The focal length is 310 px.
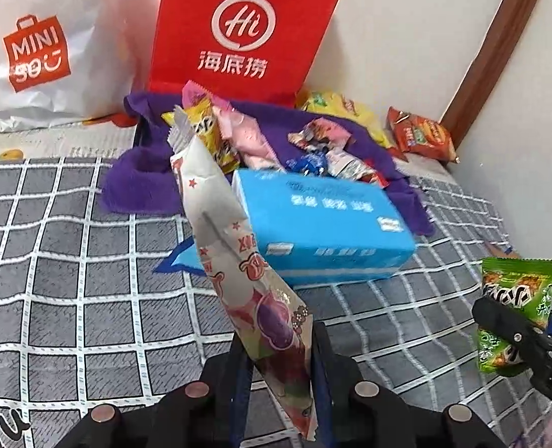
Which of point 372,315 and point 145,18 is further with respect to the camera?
point 145,18

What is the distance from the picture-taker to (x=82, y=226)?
230 millimetres

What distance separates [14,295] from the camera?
16.4 cm

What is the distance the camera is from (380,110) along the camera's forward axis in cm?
64.4

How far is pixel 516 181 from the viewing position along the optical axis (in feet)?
1.783

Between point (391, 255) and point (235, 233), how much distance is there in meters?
0.201

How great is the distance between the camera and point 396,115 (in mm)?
620

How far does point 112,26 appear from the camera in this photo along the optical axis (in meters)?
0.289

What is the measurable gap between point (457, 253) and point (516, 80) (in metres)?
0.527

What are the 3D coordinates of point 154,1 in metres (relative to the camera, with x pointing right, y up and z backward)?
(-0.187, 0.354, -0.364)

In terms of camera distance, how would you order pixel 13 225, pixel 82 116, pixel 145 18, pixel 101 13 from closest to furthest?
pixel 13 225 < pixel 101 13 < pixel 82 116 < pixel 145 18

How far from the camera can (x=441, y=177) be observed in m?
0.569

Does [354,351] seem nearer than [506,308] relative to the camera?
No

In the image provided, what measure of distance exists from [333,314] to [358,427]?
0.185 meters

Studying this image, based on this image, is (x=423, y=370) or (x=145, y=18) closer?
(x=423, y=370)

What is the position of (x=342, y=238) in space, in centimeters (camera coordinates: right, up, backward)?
(5.0, -1.1, -23.2)

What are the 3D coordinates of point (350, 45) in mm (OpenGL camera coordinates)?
(141, 348, -515)

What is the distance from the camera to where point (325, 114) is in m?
0.482

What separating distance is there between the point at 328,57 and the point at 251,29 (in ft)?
0.715

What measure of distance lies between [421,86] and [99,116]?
2.146ft

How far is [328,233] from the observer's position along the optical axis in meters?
0.230

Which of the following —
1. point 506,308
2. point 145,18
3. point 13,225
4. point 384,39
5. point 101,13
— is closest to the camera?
point 506,308

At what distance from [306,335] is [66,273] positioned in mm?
195
